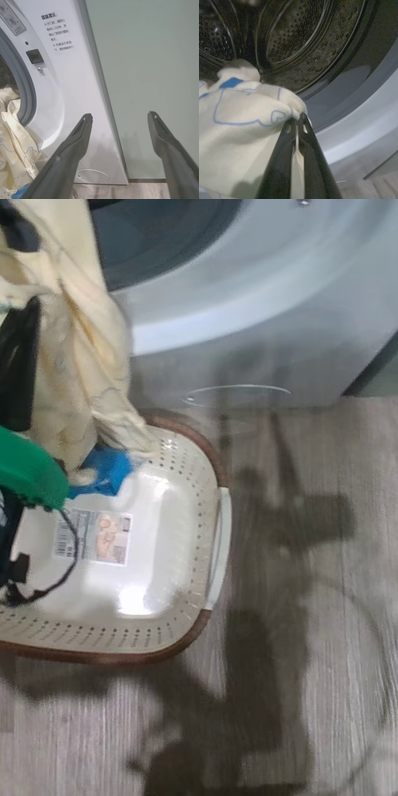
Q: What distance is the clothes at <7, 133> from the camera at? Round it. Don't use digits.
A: thirty-six centimetres
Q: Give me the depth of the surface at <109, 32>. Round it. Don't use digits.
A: eighteen centimetres
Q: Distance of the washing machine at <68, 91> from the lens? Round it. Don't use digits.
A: twenty-five centimetres
